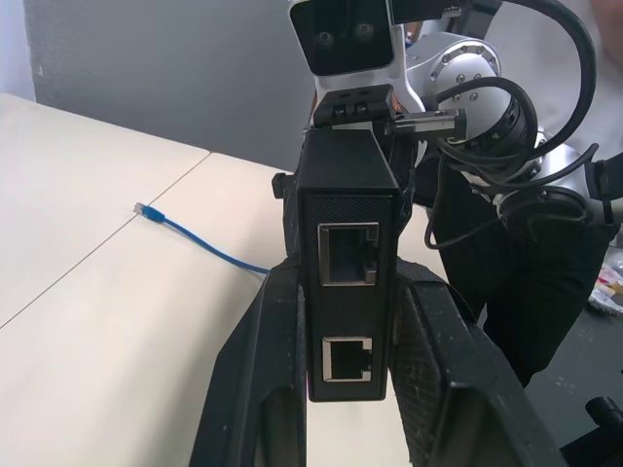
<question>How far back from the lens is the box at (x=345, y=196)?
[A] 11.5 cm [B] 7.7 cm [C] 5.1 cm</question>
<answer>[B] 7.7 cm</answer>
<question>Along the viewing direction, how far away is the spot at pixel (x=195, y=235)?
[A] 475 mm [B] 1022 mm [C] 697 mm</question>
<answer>[A] 475 mm</answer>
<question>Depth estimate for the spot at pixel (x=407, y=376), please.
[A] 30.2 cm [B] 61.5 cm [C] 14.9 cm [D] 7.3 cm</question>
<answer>[D] 7.3 cm</answer>
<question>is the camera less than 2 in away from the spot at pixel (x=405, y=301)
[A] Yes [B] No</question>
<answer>[B] No</answer>
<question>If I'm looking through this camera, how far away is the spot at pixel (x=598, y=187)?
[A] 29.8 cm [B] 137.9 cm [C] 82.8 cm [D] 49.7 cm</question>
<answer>[A] 29.8 cm</answer>
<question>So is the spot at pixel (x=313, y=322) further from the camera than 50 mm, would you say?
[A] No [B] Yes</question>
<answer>[B] Yes</answer>
